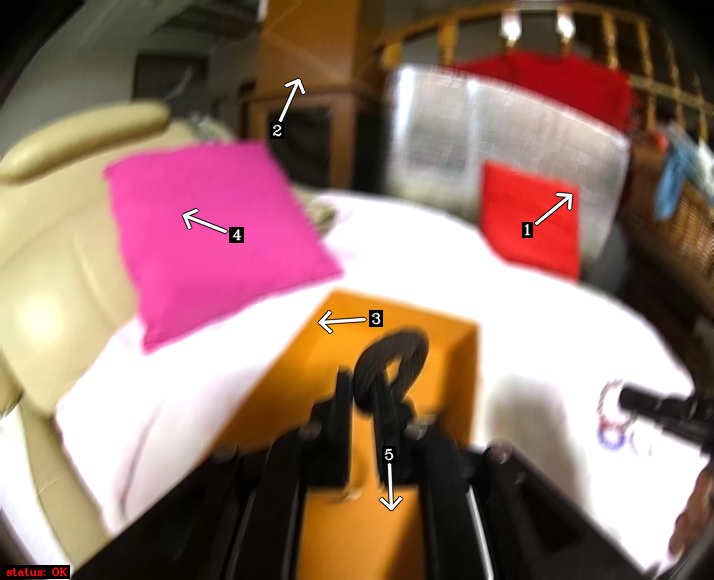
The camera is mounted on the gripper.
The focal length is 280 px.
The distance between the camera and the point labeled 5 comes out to 7.4 inches.
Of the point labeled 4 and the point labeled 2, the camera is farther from the point labeled 2.
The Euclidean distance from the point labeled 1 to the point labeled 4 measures 45.3 inches.
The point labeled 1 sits 28.1 inches from the camera.
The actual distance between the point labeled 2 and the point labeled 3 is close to 33.3 inches.
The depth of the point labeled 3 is 13.8 inches.
